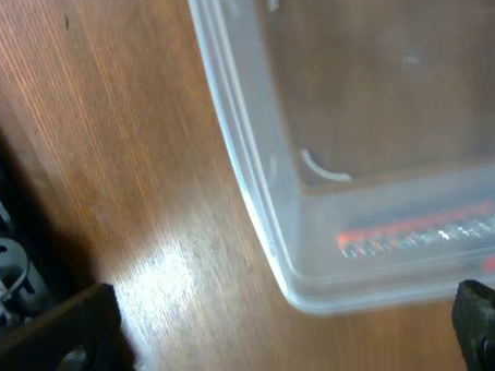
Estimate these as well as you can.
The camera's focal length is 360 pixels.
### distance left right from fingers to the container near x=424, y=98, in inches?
It's 3.5in right.

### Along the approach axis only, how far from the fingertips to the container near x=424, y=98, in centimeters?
15.6cm in the pointing direction.

